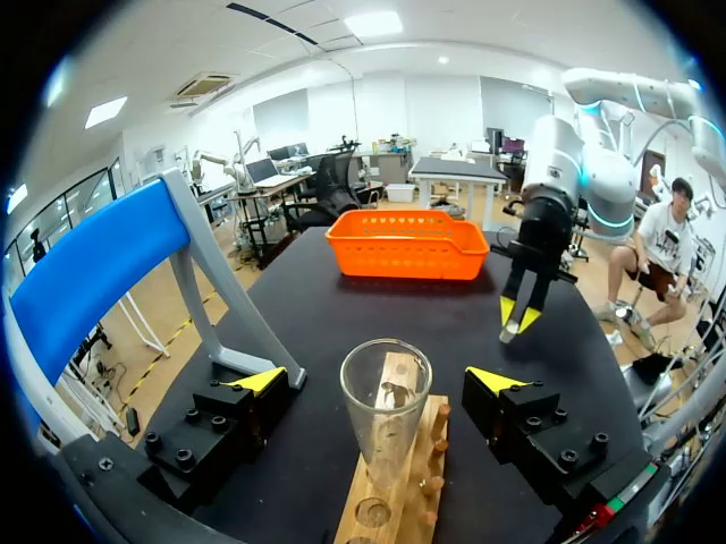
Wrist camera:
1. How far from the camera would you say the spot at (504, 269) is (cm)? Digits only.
45.1
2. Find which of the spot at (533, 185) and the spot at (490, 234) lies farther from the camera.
spot at (490, 234)
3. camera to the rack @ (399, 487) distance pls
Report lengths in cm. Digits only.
15.5
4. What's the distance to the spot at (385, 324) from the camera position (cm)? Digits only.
35.4
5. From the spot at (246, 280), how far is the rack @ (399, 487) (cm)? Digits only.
220.5
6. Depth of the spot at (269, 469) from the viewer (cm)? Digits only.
17.8
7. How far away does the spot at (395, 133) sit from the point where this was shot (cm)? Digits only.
421.6
